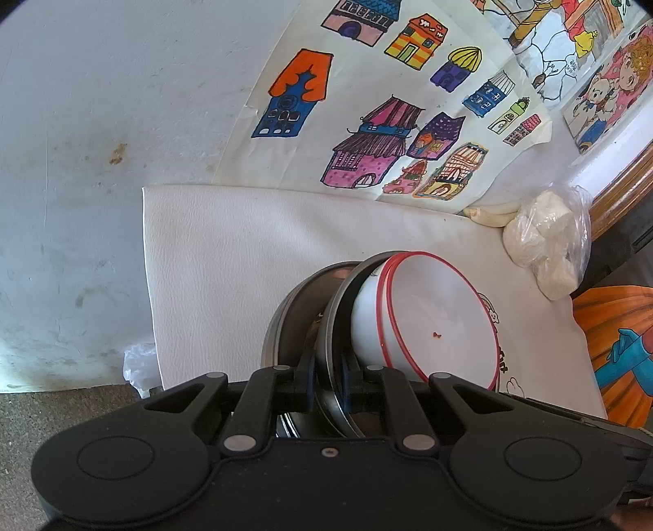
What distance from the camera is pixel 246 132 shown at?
200 mm

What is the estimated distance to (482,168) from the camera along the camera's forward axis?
353mm

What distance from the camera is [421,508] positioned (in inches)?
1.59

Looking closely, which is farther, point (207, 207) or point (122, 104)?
point (207, 207)

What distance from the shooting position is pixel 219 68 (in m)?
0.145

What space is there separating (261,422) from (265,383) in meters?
0.023

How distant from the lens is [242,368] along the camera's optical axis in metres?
0.171

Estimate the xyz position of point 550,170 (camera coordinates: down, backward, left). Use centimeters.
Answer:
(-20.4, -42.3, -40.5)

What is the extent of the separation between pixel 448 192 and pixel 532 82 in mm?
190

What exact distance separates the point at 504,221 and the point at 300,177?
0.391 m

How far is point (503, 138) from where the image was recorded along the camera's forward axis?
0.307m

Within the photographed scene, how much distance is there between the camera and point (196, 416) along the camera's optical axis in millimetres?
67

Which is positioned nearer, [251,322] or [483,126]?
[251,322]

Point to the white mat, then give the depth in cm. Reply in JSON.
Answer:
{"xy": [229, 253], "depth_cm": 20.6}

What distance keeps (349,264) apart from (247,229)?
0.269ft

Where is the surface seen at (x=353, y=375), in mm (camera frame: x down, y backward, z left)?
(36, -112, -9)

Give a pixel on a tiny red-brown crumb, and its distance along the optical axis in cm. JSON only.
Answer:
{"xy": [438, 335], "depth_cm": 16.1}

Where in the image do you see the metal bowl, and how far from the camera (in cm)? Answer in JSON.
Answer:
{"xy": [338, 326], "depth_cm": 13.4}

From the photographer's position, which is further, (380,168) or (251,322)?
(380,168)

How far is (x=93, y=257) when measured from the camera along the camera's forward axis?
233 millimetres

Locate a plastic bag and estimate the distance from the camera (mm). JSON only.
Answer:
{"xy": [547, 241], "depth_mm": 423}
